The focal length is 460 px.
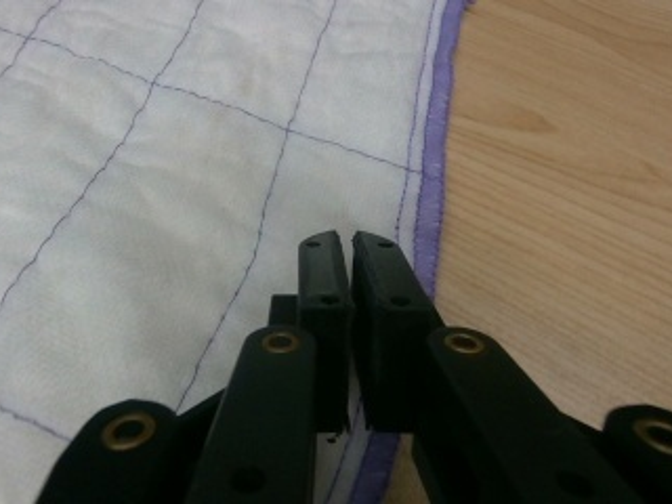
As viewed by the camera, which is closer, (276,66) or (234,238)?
(234,238)

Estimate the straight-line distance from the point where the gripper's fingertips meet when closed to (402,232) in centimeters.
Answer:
2.6

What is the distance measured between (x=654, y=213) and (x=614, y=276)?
0.027 meters

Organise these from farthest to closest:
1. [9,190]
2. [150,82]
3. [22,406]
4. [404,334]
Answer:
[150,82]
[9,190]
[22,406]
[404,334]

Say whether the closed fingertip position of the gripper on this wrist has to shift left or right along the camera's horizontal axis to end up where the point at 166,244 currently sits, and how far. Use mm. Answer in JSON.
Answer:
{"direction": "left", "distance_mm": 44}

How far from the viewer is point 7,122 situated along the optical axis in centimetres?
12.8

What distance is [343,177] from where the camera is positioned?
0.133 m

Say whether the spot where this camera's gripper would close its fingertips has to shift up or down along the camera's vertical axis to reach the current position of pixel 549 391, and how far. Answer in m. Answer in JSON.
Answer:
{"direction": "down", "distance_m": 0.026}

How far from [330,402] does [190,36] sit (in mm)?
135

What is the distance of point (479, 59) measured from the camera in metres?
0.161

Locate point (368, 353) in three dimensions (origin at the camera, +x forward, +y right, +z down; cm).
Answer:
(7.8, 0.5, 1.7)

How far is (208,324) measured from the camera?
10.9 cm

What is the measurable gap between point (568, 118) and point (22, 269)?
0.542 ft

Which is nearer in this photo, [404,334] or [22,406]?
[404,334]

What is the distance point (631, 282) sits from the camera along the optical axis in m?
0.127

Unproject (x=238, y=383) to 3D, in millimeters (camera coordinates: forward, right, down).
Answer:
(60, -13, 17)

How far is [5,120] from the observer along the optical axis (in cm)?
12.8

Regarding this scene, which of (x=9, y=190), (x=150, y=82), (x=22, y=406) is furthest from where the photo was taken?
(x=150, y=82)

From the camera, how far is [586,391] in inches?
4.41

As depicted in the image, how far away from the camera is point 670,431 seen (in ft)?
0.192

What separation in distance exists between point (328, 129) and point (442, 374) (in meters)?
0.094

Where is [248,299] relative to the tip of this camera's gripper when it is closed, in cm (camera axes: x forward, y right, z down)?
(0.0, -2.2, 0.5)

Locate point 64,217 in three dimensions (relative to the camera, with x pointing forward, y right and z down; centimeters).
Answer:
(11.5, -7.2, -0.9)

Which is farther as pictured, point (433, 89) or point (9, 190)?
point (433, 89)

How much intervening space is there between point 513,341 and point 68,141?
0.438 feet

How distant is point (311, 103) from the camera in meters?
0.144

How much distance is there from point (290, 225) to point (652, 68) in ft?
0.467
